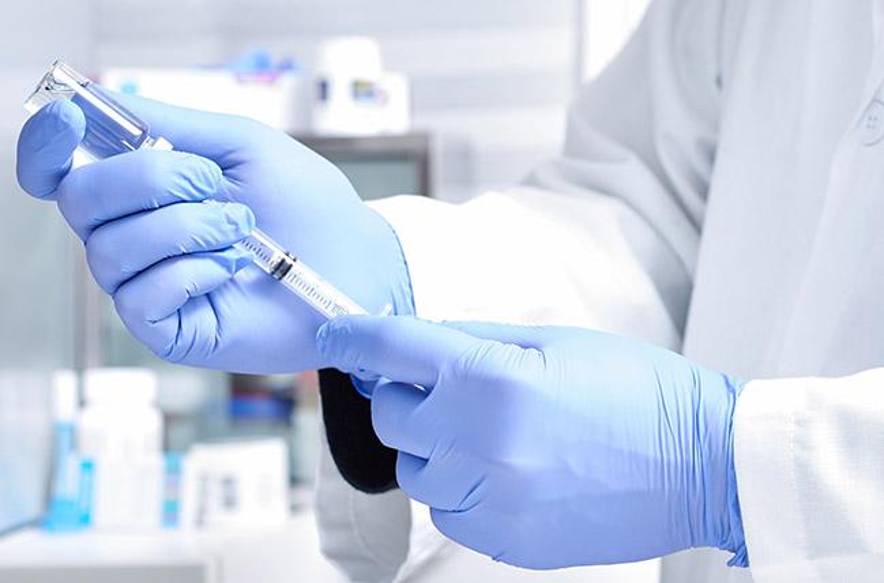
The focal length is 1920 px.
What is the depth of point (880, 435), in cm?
71.3
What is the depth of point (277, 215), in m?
0.807
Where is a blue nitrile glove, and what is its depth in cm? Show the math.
Position in the image: (550, 439)
Edges: (326, 361), (734, 496)
Apparent size = sqrt((734 - 326)**2 + (496 - 361)**2) = 430 px
Physical size ~ 16.2 cm
Distance from the camera = focal length * physical size / apparent size = 1920 * 16.2 / 430 = 72.3 cm
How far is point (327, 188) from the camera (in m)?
0.823
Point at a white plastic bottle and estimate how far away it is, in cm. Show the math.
Position in the image: (123, 447)
Edges: (116, 368), (130, 529)
Apparent size = sqrt((130 - 116)**2 + (529 - 368)**2) = 162 px
Physical size ~ 12.1 cm
Distance from the camera = focal length * physical size / apparent size = 1920 * 12.1 / 162 = 143.4 cm
